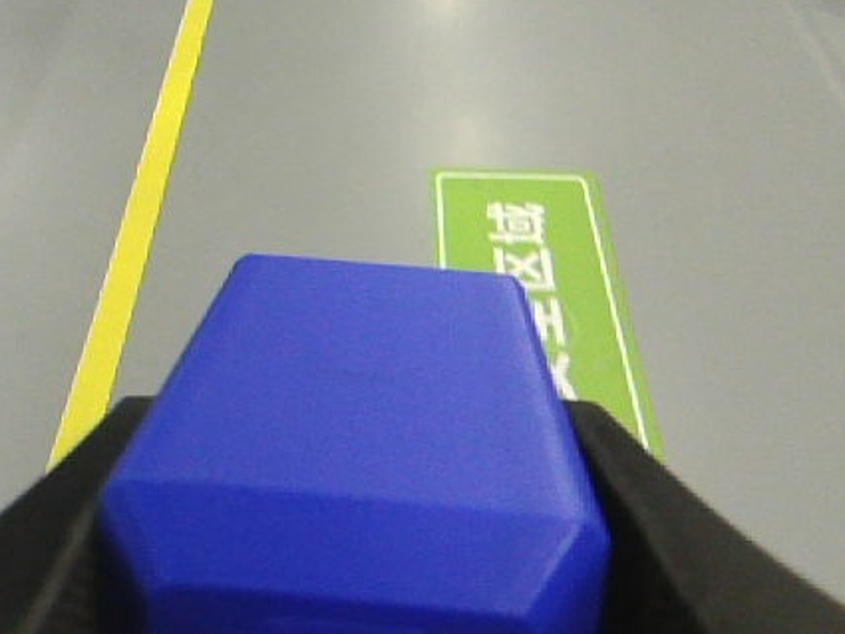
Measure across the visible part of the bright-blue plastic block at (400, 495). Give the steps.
True size ≈ 4.7 cm
Endpoints: (102, 495), (593, 495)
Size in pixels = 593 - 102 = 491 px
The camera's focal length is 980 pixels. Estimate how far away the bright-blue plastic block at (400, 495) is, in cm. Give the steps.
Depth = focal length · true size / size in pixels = 980 · 4.7 / 491 = 9.4 cm
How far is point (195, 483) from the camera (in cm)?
9.4
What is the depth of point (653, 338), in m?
1.454
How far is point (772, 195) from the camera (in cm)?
171.3
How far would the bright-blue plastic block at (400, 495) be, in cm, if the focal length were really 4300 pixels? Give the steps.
Depth = focal length · true size / size in pixels = 4300 · 4.7 / 491 = 41.2 cm
